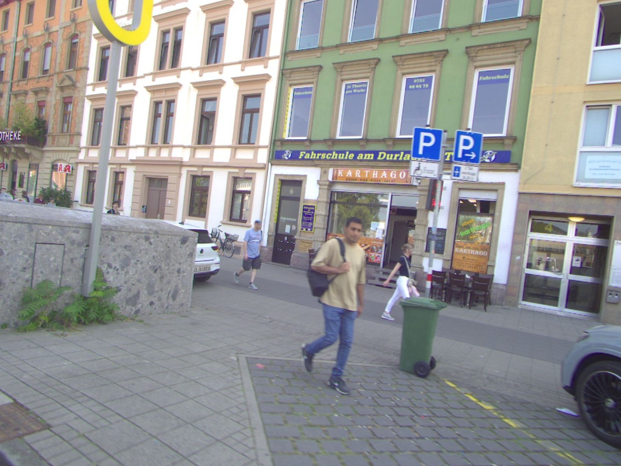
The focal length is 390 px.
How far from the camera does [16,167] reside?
27.3 meters

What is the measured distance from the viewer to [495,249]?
459 inches

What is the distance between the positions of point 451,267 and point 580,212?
3778 millimetres

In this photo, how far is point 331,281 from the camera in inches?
154

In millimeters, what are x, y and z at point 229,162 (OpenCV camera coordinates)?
(-3532, -2964, 17097)

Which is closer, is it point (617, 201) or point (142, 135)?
point (617, 201)

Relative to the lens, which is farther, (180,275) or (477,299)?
(477,299)

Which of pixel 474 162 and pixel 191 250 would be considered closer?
pixel 474 162

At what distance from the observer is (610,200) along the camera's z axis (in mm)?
10258

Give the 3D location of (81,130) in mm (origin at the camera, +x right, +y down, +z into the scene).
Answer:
(-13600, -5843, 23241)

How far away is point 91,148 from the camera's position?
73.7 ft

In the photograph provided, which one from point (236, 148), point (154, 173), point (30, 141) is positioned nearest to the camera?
point (236, 148)

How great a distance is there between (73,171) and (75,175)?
0.23 metres

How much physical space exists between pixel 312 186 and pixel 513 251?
7.33 m

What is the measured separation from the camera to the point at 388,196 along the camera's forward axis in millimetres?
16606

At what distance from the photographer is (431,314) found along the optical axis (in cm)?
483

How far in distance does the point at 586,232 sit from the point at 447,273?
6.37m

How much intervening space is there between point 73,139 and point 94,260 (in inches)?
886

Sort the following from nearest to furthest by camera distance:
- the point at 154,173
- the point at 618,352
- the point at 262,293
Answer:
the point at 618,352 → the point at 262,293 → the point at 154,173

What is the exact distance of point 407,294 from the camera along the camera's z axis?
8.01 m

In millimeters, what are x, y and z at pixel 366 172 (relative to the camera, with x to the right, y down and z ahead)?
(1976, -2031, 13698)

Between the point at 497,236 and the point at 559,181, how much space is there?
7.03 ft

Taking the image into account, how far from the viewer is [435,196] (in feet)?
38.3
